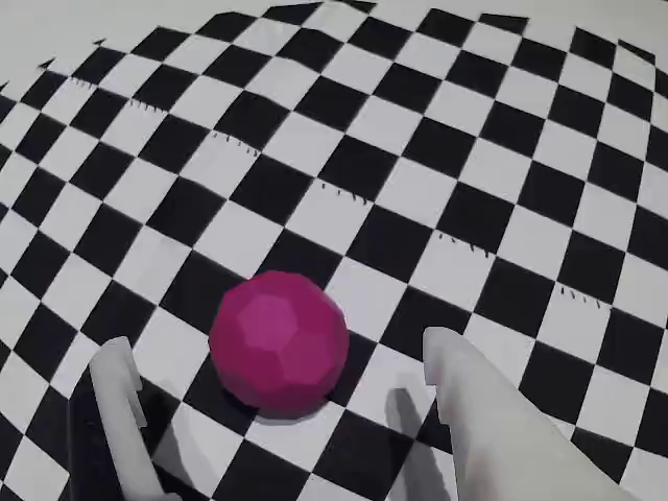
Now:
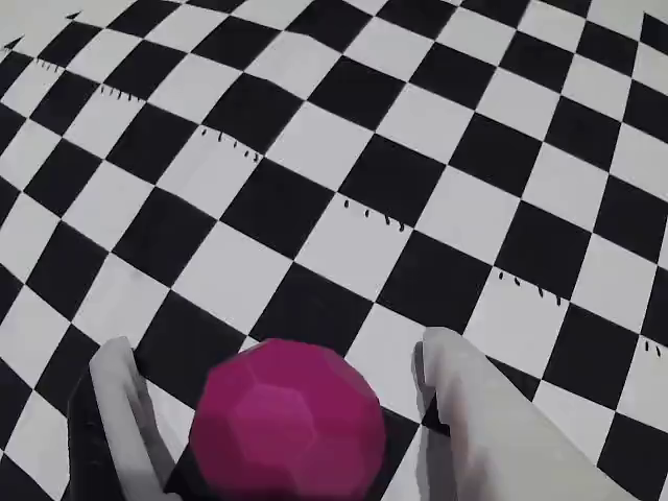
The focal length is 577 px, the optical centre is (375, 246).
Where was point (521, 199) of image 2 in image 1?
[458, 181]
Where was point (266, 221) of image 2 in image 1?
[263, 200]
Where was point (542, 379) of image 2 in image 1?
[473, 312]
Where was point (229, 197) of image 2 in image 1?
[235, 183]
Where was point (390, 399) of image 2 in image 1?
[356, 325]
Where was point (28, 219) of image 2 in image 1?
[74, 203]
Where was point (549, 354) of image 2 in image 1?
[479, 294]
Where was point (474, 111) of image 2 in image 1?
[423, 115]
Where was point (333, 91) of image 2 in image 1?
[313, 103]
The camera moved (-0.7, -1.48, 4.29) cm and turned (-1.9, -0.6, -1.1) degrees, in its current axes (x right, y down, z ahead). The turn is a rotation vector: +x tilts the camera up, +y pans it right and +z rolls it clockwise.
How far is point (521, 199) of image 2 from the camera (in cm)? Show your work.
Same point in image 1: (458, 181)
Lens distortion: small
With the camera's turn undone = (458, 181) rotated by (1.9, 0.6, 1.1) degrees = (466, 163)
Disparity in x = 466 - 521 = -55 px
Pixels from centre = 466 - 375 = 91 px
Depth = (focal length * move right - pixels from centre * move ahead) / disparity = (577 * (-0.7) - 91 * 4.29) / (-55) = (-403.9 - 390.39) / (-55) = -794.29 / (-55) = 14.4 cm
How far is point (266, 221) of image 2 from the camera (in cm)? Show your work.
Same point in image 1: (263, 200)
Lens distortion: small
With the camera's turn undone = (263, 200) rotated by (1.9, 0.6, 1.1) degrees = (270, 179)
Disparity in y = 179 - 221 = -42 px
Pixels from centre = 179 - 246 = -67 px
Depth = (focal length * move down - pixels from centre * move ahead) / disparity = (577 * (-1.48) - (-67) * 4.29) / (-42) = (-853.96 - (-287.43)) / (-42) = -566.53 / (-42) = 13.5 cm
